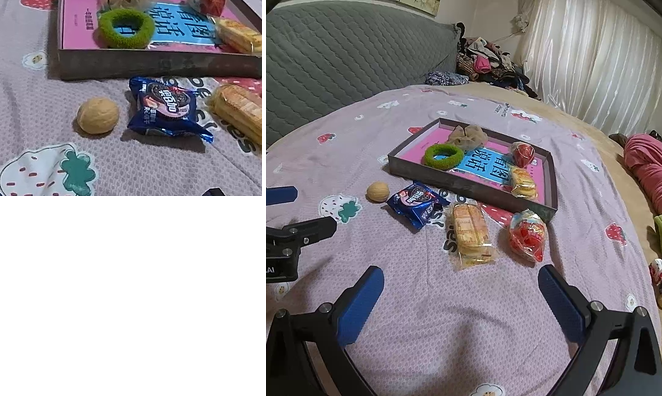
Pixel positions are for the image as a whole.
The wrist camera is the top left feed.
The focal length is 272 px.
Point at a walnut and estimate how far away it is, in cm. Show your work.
Location: (97, 116)
Edge pixels: (75, 116), (119, 116)
Apparent size = 119 − 75 = 44 px
Physical size ≈ 3.6 cm
Depth = focal length × physical size ÷ apparent size = 272 × 3.6 ÷ 44 = 22.3 cm
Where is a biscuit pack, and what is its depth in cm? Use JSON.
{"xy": [241, 36], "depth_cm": 30.2}
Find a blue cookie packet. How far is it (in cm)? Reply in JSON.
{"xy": [166, 111], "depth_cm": 21.8}
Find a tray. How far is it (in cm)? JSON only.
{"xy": [166, 69], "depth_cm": 28.7}
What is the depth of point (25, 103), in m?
0.24
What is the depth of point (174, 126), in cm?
21.6
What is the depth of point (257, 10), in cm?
44.4
